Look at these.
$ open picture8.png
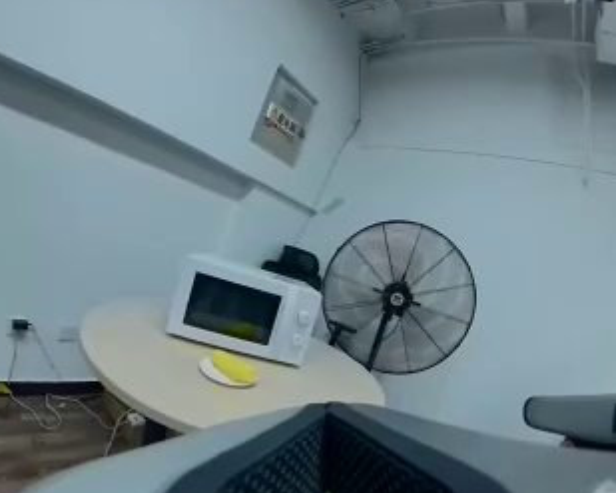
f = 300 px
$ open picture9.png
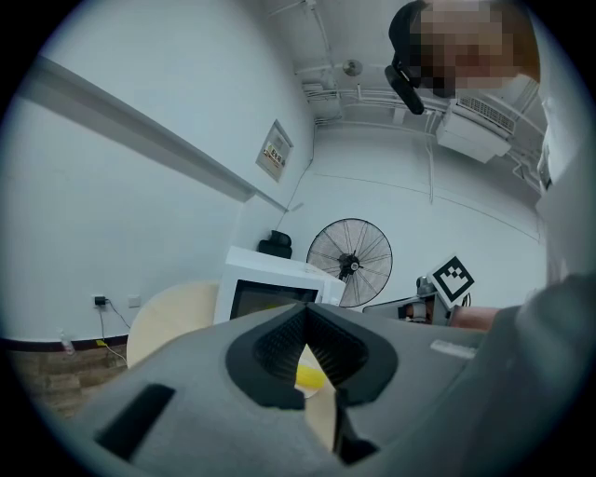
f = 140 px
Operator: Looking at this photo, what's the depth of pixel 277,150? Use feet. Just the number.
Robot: 4.6
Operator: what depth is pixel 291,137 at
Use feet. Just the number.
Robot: 4.9
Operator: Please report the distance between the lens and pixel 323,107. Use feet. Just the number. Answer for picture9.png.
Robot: 5.3
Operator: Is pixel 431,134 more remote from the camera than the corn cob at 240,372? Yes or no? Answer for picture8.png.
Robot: Yes.
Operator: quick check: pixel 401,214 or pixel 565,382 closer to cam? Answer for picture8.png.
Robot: pixel 565,382
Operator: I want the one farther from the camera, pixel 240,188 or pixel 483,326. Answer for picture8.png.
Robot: pixel 240,188
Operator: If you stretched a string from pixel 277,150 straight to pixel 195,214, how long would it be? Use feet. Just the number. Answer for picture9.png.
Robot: 3.5
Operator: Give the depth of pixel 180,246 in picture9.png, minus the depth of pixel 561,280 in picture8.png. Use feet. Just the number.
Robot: -1.7
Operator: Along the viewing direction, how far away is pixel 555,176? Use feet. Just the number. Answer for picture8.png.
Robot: 5.0
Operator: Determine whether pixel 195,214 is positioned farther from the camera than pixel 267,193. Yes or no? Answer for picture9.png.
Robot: No.
